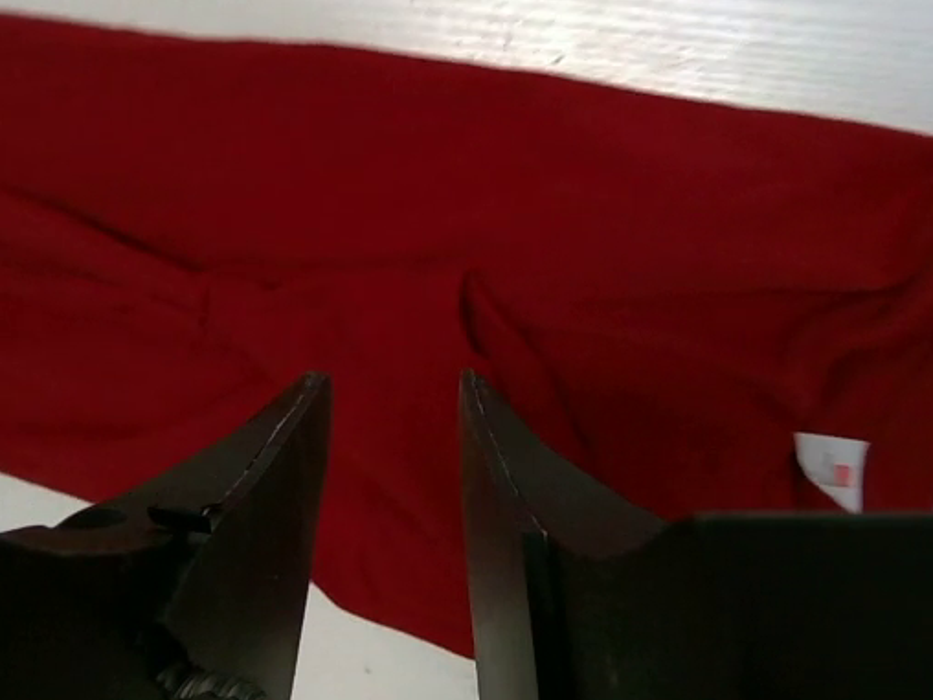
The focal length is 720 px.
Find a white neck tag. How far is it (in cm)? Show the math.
Position in the image: (832, 463)
Edge pixels: (803, 470), (862, 475)
Size in pixels = sqrt((862 - 803)**2 + (475 - 470)**2) = 59 px
True size ~ 2.0 cm
Distance from the camera = focal length * true size / size in pixels = 720 * 2.0 / 59 = 24.4 cm
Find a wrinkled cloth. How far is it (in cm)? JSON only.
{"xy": [294, 173], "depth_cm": 27.1}
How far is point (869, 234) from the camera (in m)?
0.204
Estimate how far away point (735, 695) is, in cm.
2.9
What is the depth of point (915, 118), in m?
0.215
